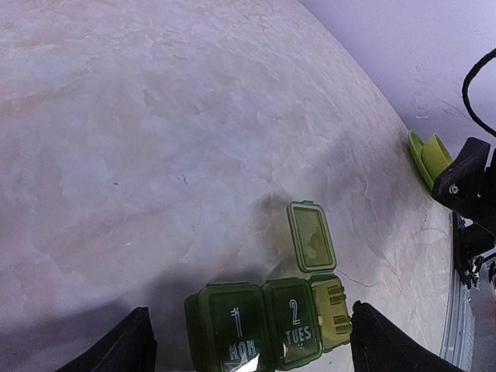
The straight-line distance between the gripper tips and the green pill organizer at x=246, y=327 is 0.4 centimeters.
